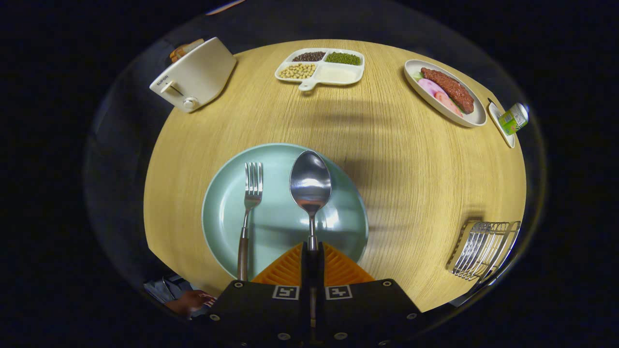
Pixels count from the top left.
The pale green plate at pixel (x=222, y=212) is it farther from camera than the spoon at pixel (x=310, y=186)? Yep
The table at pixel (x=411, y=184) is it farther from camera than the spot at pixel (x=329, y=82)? Nope
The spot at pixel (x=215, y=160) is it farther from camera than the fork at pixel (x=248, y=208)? Yep
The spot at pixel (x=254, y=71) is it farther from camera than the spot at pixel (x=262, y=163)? Yep
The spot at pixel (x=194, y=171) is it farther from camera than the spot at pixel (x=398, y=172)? Yep
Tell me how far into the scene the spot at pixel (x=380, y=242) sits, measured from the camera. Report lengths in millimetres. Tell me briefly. 168 millimeters, roughly.
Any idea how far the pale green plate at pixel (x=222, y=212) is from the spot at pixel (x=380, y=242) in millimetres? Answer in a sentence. It's about 210 millimeters.
